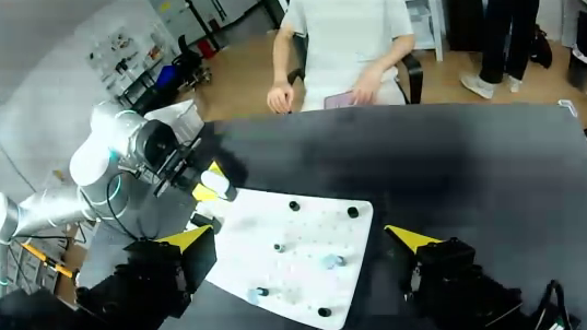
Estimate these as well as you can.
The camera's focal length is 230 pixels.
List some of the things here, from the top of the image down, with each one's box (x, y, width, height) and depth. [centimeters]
1. black office chair: [287, 35, 136, 70]; 72.6 cm
2. black office chair: [172, 35, 30, 51]; 320.5 cm
3. white metal shelf: [414, 40, 22, 10]; 171.5 cm
4. white plastic bin: [144, 99, 60, 44]; 53.0 cm

